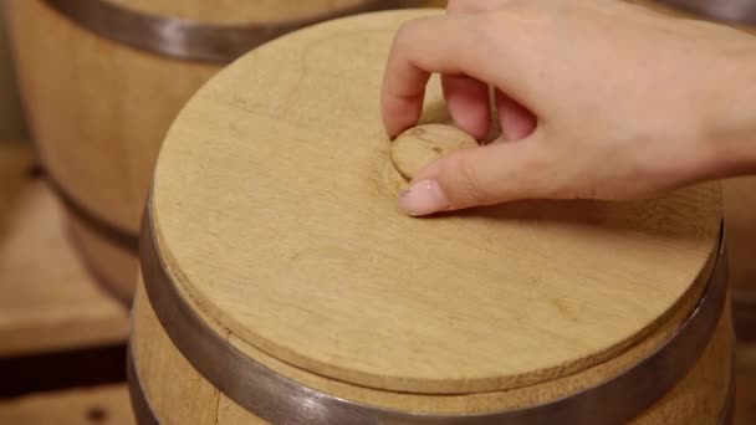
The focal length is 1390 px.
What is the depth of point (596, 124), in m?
0.527
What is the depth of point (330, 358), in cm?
51.8
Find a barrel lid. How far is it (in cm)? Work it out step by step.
Location: (376, 265)
Opposite edges: (162, 160), (659, 319)
Span in the image = √((659 − 162)² + (319 − 160)²) = 522 px
Actual span ≈ 21.2 cm
Depth = focal length × actual span / span in the image = 1390 × 21.2 / 522 = 56.5 cm
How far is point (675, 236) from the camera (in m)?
0.574
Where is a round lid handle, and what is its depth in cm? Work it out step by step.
Location: (427, 147)
Opposite edges: (392, 159), (466, 133)
Span in the image = √((466 − 392)² + (159 − 133)²) = 78 px
Actual span ≈ 3.3 cm
Depth = focal length × actual span / span in the image = 1390 × 3.3 / 78 = 58.8 cm
